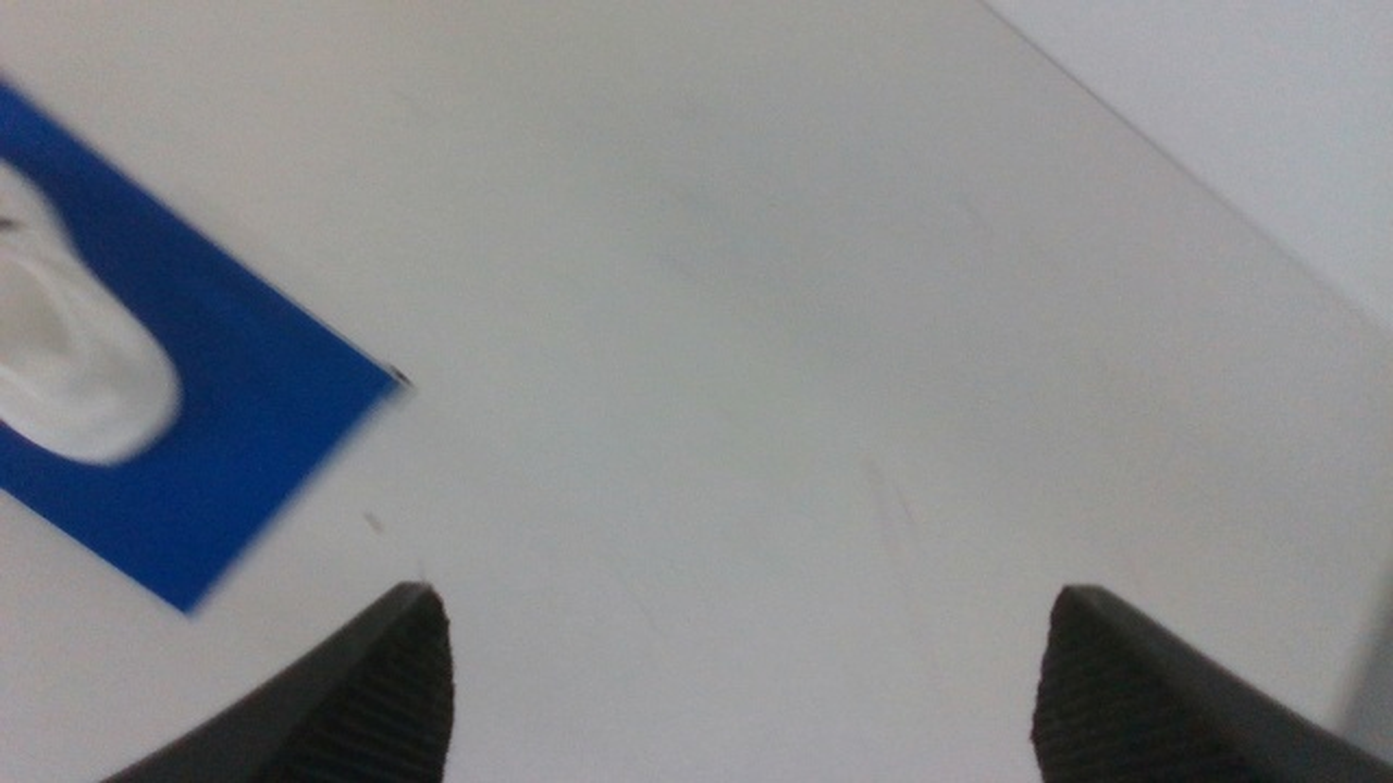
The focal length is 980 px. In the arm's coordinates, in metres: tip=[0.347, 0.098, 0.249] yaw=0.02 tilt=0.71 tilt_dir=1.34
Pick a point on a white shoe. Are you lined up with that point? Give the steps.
White shoe: at (90, 381)
Spot straight below the gripper: (569, 703)
Offset right in the picture ≈ -0.159 m
Offset up in the picture ≈ 0.094 m
Picture right, in the arm's axes = (cos(yaw), sin(yaw)) = (cos(0.02), sin(0.02)) = (1.000, 0.020)
Picture up, in the arm's axes = (-sin(yaw), cos(yaw)) = (-0.020, 1.000)
Move = offset right × picture right + offset up × picture up = -0.159 × (1.000, 0.020) + 0.094 × (-0.020, 1.000) = (-0.161, 0.091) m
New position = tip + move = (0.347, 0.098) + (-0.161, 0.091) = (0.186, 0.189) m
Length of the move = √((-0.161)² + 0.091²) = 0.185 m
Lined up (within 0.02 m)? 0.185 ≥ 0.02, so no
